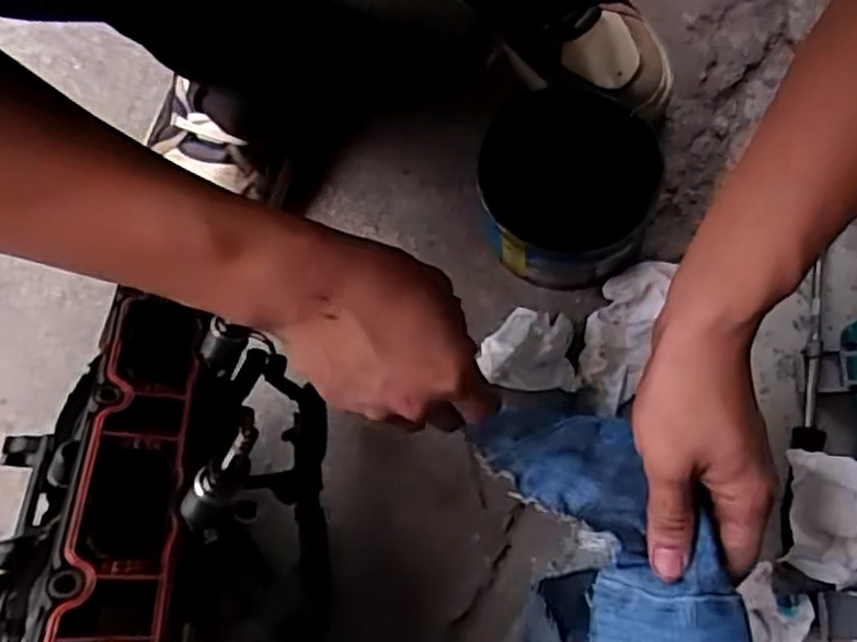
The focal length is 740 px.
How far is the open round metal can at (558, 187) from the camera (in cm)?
53.1
